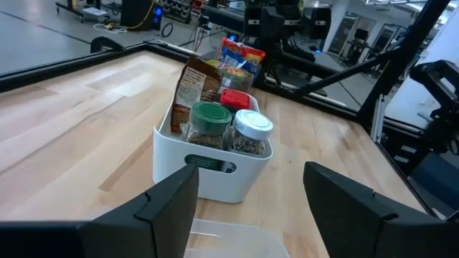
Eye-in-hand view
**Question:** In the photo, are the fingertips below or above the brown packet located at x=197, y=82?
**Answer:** below

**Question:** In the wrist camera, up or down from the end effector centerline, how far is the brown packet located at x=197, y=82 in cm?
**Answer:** up: 0.1 cm

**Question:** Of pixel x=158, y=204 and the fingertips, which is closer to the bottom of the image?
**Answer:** pixel x=158, y=204

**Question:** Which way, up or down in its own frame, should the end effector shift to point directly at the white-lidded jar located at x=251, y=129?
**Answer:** down

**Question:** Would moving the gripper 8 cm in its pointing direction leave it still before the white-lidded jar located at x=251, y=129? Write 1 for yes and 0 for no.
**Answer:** 1

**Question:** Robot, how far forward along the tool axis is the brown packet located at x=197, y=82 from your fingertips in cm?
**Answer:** approximately 28.2 cm

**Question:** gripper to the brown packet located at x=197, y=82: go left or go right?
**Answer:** left

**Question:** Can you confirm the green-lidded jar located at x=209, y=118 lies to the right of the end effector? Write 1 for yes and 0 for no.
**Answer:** 0

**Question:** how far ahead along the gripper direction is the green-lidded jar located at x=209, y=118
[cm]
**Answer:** approximately 12.6 cm

